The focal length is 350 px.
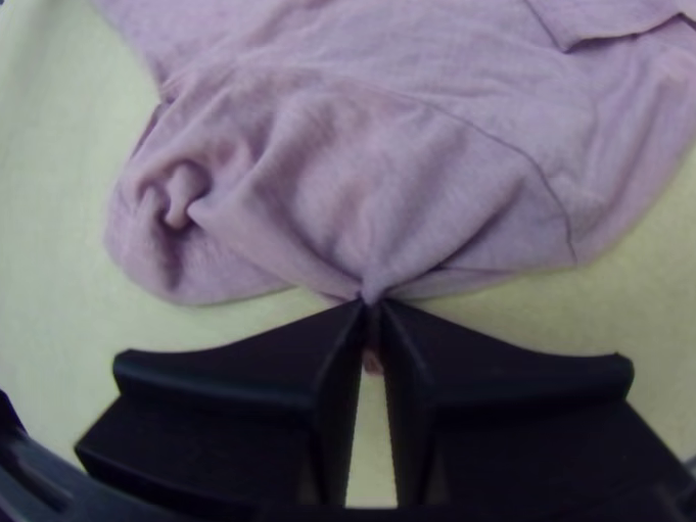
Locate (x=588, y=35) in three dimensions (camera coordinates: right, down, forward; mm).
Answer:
(92, -84, 90)

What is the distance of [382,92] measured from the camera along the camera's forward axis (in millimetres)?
113

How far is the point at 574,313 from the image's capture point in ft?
0.34

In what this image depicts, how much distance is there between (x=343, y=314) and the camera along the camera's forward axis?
0.298 ft

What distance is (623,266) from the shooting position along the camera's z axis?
0.324 feet

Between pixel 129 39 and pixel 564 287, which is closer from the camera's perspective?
pixel 564 287

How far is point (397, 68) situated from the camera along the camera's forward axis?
11.2 cm

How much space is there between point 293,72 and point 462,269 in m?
0.09

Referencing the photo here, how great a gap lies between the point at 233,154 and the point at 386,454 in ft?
0.41

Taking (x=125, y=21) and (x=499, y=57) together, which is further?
(x=125, y=21)

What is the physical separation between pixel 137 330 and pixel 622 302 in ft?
0.66

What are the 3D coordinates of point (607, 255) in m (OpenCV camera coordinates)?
(0.091, 0.001, 0.100)

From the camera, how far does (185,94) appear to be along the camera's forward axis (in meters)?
0.13

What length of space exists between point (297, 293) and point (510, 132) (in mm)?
94

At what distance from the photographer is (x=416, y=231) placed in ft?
0.36

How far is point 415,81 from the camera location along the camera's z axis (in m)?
0.11

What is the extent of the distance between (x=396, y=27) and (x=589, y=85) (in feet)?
0.26

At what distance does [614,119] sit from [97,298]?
9.48 inches

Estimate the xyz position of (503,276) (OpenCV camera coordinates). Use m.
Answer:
(0.051, 0.006, 0.109)

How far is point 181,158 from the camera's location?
0.405 ft

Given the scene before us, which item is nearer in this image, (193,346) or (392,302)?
(392,302)
